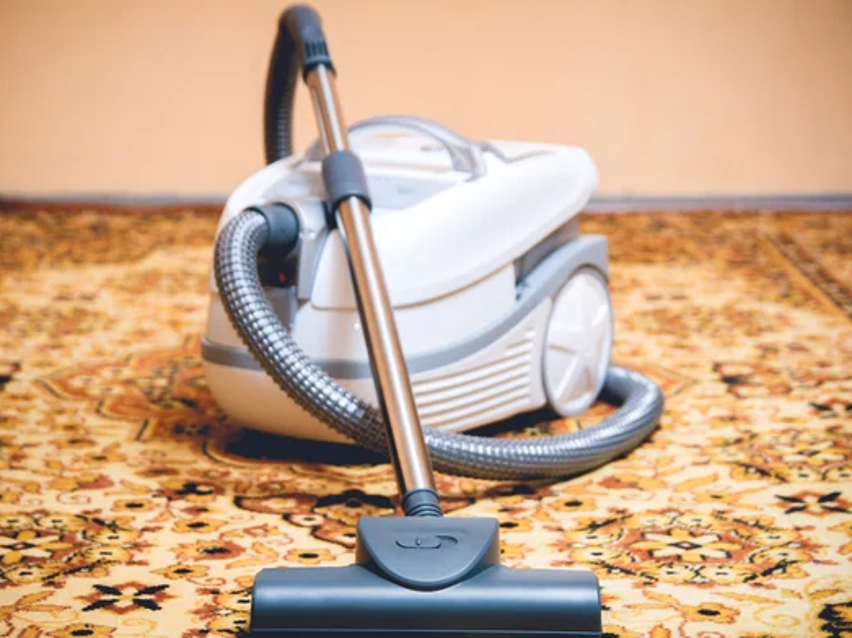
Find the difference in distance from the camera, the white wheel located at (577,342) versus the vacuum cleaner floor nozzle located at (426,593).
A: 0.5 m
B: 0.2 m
A: 0.5 m
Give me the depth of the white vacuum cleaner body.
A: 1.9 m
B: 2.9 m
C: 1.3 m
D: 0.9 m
A: 1.9 m
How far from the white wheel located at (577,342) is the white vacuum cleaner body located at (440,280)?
0.2 m
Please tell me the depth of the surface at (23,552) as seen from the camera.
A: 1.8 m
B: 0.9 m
A: 1.8 m
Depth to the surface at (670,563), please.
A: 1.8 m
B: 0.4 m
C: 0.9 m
A: 1.8 m
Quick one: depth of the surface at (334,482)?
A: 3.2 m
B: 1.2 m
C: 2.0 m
C: 2.0 m
